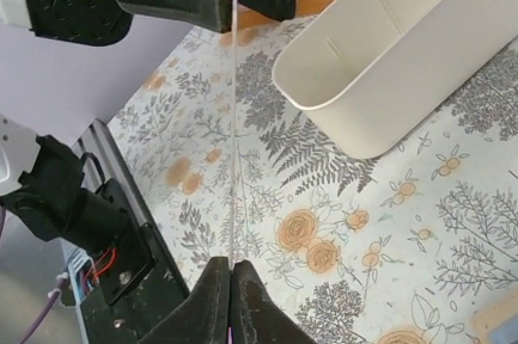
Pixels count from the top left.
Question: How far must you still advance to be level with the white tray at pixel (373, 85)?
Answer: roughly 0.218 meters

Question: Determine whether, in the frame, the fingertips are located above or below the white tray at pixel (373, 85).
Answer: below

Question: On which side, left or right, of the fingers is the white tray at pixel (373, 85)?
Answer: right

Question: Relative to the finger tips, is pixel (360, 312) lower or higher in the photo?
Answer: lower

